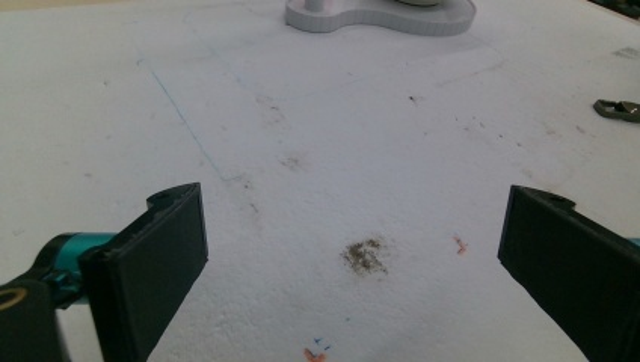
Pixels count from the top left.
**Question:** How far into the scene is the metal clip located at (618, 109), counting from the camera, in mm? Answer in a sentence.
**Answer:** The distance from the camera to the metal clip located at (618, 109) is 308 millimetres.

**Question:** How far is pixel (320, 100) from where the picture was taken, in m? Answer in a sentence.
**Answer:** In camera coordinates, pixel (320, 100) has a depth of 0.260 metres.

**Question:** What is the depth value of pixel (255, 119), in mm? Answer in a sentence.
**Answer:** The camera is separated from pixel (255, 119) by 232 millimetres.

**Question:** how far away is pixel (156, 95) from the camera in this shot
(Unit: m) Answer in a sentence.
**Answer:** Relative to the camera, pixel (156, 95) sits at a depth of 0.235 metres.

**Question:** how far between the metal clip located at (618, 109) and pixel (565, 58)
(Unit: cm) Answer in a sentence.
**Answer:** As the crow flies, the metal clip located at (618, 109) to pixel (565, 58) is 11.7 centimetres.

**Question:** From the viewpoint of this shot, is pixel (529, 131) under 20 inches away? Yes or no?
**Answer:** yes

